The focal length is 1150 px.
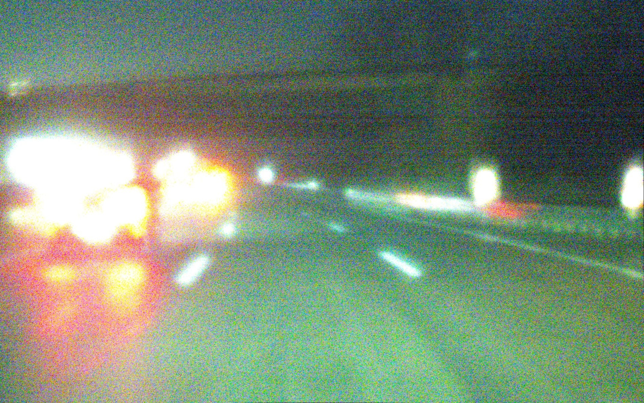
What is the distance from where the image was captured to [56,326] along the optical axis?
40.1 ft

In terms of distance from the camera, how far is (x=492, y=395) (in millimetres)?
8304

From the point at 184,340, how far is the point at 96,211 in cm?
1024

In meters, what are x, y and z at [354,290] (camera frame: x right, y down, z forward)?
(0.49, 1.31, 16.38)

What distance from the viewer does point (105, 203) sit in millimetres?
20910

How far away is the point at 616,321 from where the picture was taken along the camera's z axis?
12.8 m

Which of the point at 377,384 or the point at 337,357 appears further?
the point at 337,357

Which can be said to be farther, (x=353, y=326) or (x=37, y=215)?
(x=37, y=215)

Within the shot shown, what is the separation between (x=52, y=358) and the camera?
10033mm

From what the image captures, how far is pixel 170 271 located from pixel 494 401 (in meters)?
13.8

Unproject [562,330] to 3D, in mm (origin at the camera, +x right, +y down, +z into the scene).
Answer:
(2533, 1378, 11985)

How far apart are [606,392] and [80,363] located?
4.32m

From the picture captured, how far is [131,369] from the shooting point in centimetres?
959

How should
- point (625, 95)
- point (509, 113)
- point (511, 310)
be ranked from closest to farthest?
point (511, 310) → point (625, 95) → point (509, 113)

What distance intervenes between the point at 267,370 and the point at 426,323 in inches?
132

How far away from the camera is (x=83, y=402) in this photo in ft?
26.4

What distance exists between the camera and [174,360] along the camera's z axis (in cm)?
994

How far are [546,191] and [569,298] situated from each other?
104 ft

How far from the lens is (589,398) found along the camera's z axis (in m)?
8.37

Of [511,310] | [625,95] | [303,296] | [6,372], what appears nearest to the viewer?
[6,372]

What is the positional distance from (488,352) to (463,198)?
31.8 metres

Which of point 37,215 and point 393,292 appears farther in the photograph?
point 37,215

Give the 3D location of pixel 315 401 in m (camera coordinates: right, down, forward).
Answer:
(-0.03, 1.43, 8.10)
